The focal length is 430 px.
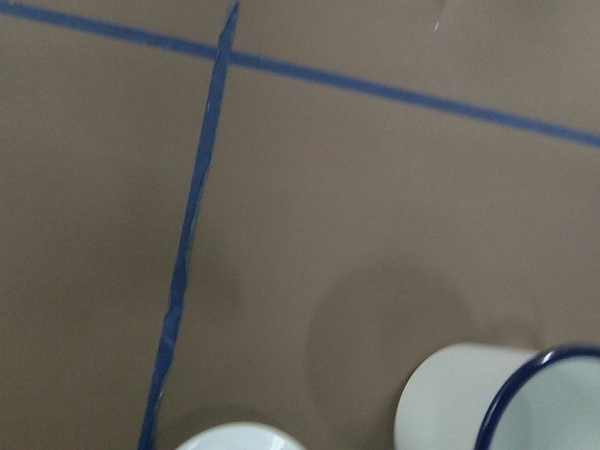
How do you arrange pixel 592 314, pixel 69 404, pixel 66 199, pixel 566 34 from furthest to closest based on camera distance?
1. pixel 566 34
2. pixel 592 314
3. pixel 66 199
4. pixel 69 404

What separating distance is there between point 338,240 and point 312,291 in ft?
0.134

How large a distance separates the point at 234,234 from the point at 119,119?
0.109 meters

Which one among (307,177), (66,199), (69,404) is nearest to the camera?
(69,404)

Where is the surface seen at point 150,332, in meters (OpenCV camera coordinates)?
(-0.093, 0.065, 0.270)

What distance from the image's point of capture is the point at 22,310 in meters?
0.257

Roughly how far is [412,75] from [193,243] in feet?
0.710

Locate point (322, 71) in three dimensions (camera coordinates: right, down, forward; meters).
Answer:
(0.017, -0.118, 0.331)

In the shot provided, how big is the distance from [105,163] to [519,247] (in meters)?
0.311

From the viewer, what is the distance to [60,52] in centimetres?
29.0

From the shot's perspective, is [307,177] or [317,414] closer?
[317,414]

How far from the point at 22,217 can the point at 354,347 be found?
22.8cm

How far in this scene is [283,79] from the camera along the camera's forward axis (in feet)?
1.056

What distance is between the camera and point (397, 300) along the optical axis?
12.25 inches

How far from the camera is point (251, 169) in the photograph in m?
0.305

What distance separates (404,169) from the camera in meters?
0.332

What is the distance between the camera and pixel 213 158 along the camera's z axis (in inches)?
11.80

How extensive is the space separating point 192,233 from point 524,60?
1.046ft

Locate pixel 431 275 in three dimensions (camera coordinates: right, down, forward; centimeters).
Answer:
(9.7, 3.6, 32.1)

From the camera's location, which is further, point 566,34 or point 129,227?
point 566,34

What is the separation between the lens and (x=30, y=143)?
0.275 metres

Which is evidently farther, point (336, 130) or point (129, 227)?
point (336, 130)

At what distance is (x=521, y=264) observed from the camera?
0.340m
